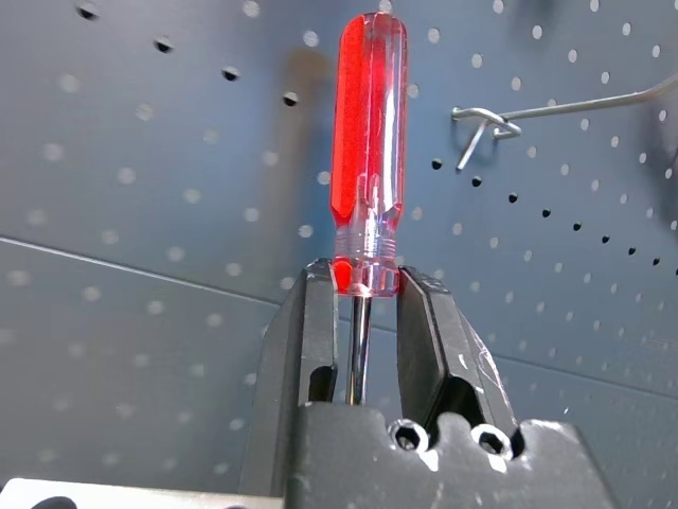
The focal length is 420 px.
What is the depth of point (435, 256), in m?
0.213
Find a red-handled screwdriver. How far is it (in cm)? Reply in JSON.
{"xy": [368, 148], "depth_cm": 14.5}
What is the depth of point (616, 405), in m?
0.275
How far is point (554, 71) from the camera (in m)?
0.211
